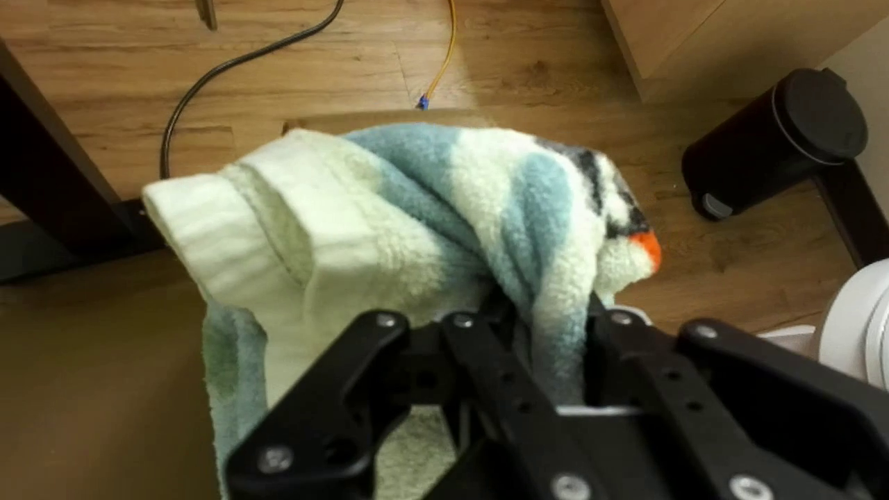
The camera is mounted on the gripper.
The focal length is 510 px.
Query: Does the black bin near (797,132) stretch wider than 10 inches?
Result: no
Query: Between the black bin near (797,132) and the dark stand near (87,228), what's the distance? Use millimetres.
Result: My estimate is 1189 millimetres.
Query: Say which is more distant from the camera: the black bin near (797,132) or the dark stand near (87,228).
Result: The black bin, by depth.
